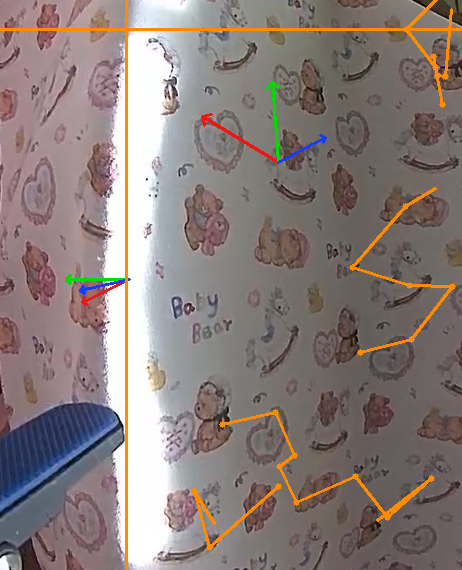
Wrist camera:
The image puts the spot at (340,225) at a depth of 35.1 centimetres.
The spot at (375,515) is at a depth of 39.2 centimetres.
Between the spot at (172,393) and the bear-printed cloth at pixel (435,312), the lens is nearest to the spot at (172,393).
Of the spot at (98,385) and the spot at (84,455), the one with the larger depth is the spot at (98,385).
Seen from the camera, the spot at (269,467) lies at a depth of 30.0 centimetres.
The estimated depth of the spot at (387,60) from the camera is 34.6 centimetres.
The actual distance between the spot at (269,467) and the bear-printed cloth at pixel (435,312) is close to 16.3 centimetres.
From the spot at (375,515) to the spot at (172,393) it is 24.4 centimetres.
